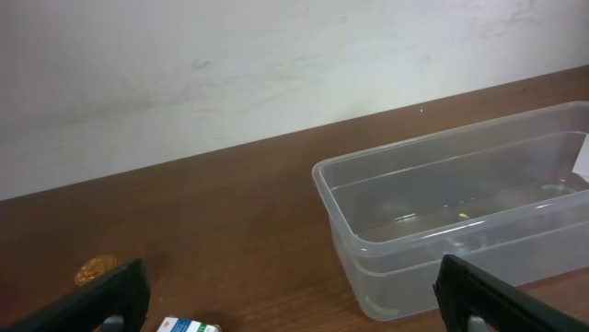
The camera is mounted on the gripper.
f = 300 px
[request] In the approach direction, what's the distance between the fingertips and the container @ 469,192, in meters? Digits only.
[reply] 0.216
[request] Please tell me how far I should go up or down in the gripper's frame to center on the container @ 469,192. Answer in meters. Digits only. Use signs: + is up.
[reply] -0.100
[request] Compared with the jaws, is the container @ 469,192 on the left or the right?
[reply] right
